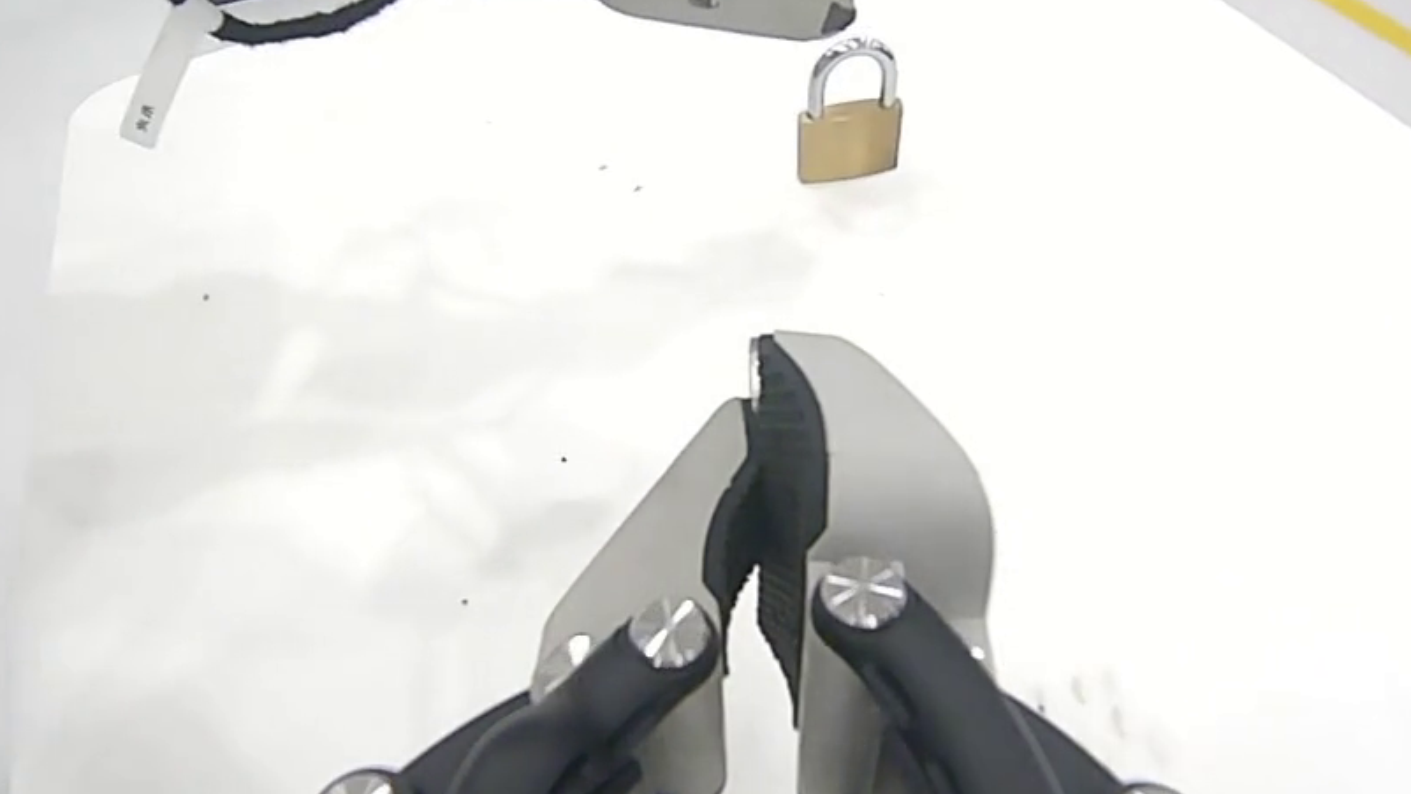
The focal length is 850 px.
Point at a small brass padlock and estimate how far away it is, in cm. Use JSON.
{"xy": [854, 134], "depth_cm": 35.8}
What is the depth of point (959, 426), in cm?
28.6
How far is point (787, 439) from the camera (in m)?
0.102
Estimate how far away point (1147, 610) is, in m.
0.240
